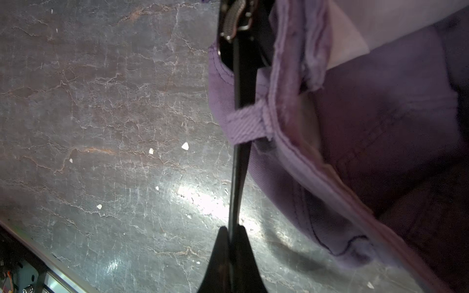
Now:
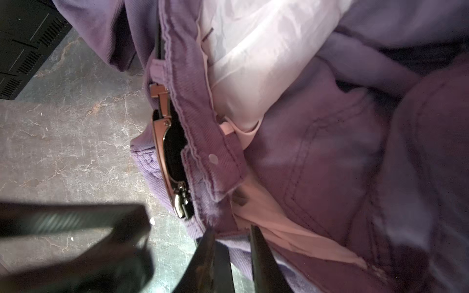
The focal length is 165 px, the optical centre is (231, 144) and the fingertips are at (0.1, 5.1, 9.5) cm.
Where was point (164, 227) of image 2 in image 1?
[199, 153]
